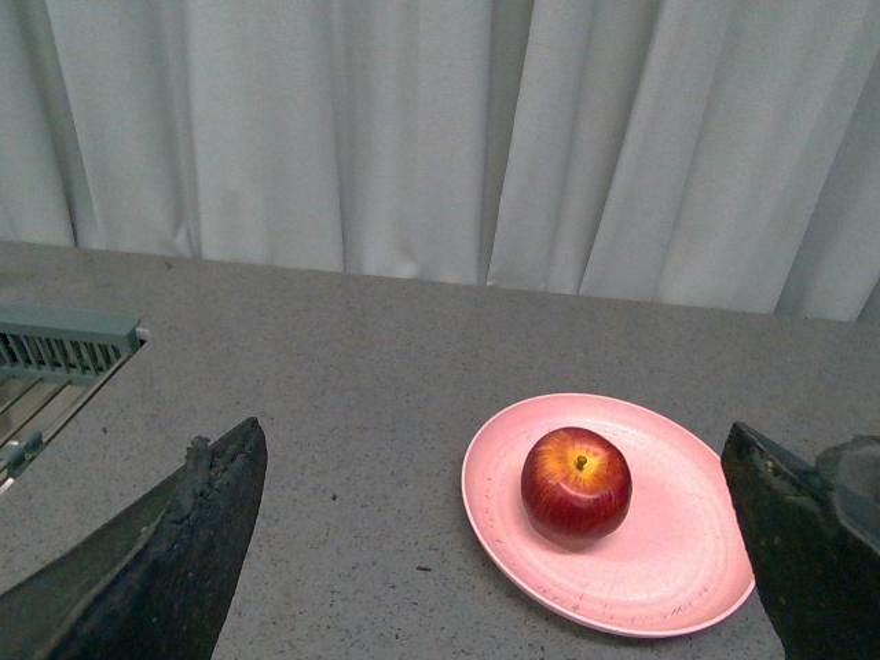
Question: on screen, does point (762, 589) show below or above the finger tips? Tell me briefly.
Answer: In the photo, point (762, 589) is below the finger tips.

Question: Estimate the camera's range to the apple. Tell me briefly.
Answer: Roughly 37.6 cm from the viewpoint.

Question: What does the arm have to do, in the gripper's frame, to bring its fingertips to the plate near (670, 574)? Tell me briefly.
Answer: You'd move 15.7 cm right, 27.7 cm down and 17.6 cm forward.

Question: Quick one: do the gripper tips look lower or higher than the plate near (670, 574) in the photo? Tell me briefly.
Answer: The gripper tips are higher in the photo.

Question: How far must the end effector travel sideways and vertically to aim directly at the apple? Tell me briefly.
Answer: Go 8.4 cm right and 20.8 cm down.

